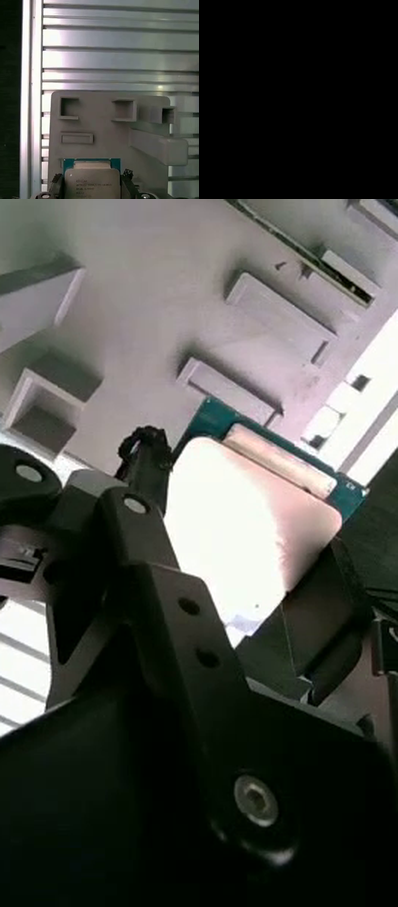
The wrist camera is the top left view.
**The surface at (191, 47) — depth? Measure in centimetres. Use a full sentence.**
From the lens, the surface at (191, 47) is about 38.5 centimeters away.

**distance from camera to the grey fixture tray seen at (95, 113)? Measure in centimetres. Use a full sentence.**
In camera coordinates, the grey fixture tray seen at (95, 113) has a depth of 34.2 centimeters.

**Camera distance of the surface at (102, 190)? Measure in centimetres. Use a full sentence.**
In camera coordinates, the surface at (102, 190) has a depth of 14.5 centimeters.

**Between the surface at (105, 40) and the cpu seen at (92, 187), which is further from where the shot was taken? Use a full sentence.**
Of the pair the cpu seen at (92, 187) and the surface at (105, 40), the one farther out is the surface at (105, 40).

